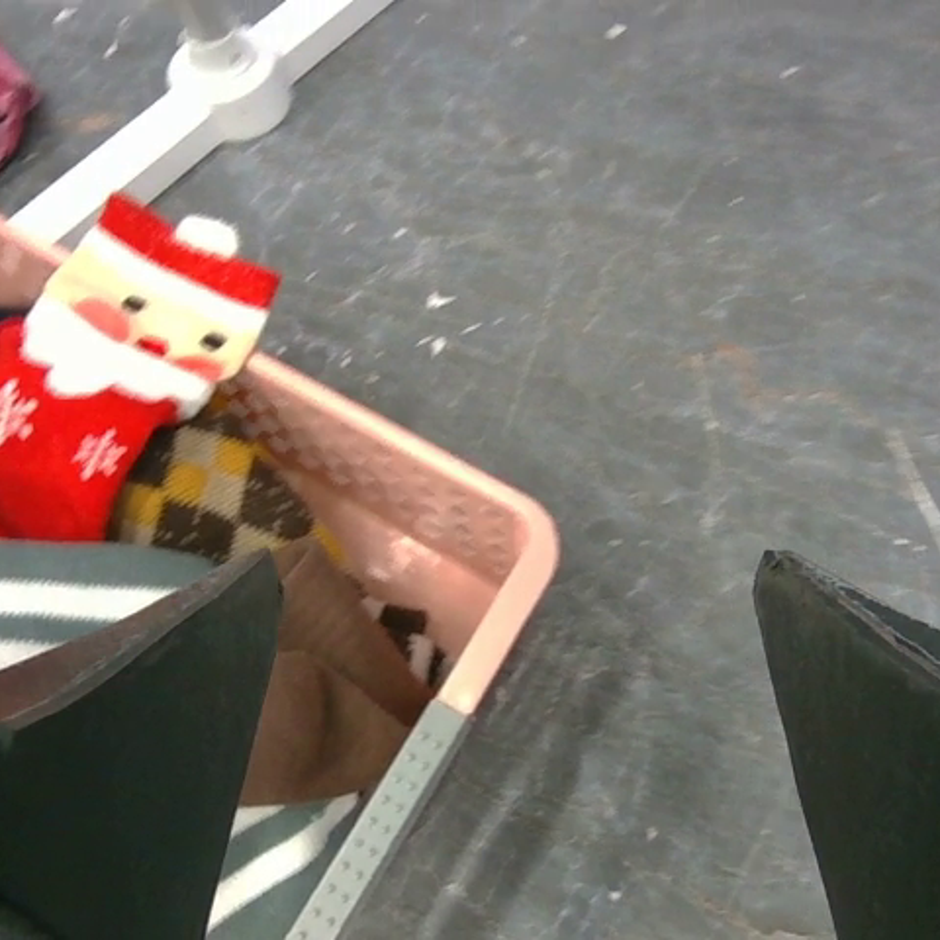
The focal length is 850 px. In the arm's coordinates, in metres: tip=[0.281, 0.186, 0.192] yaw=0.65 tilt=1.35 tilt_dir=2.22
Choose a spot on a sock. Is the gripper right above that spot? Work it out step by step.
Sock: at (42, 449)
Where the gripper would land: (535, 741)
Gap right in the image ≈ -0.150 m
Gap up in the image ≈ 0.071 m
Image right, in the arm's axes = (cos(yaw), sin(yaw)) = (cos(0.65), sin(0.65)) = (0.796, 0.605)
Image up, in the arm's axes = (-sin(yaw), cos(yaw)) = (-0.605, 0.796)
Move = gap right · image right + gap up · image up = -0.150 · (0.796, 0.605) + 0.071 · (-0.605, 0.796) = (-0.162, -0.034) m
Target = tip + move = (0.281, 0.186) + (-0.162, -0.034) = (0.119, 0.152) m
Distance to move = √((-0.162)² + (-0.034)²) = 0.166 m
Lined up (within 0.02 m)? 0.166 ≥ 0.02, so no
